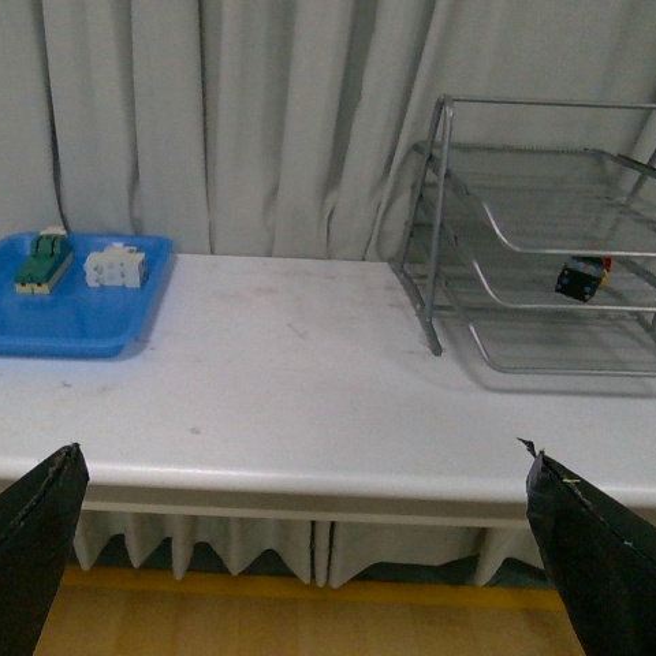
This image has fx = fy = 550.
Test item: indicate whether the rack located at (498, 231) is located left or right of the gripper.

right

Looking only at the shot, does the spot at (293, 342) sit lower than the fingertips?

no

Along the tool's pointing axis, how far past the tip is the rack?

38.4 cm

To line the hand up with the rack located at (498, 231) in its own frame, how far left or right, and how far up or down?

right by 21.1 cm, down by 9.0 cm

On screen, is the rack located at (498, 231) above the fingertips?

yes

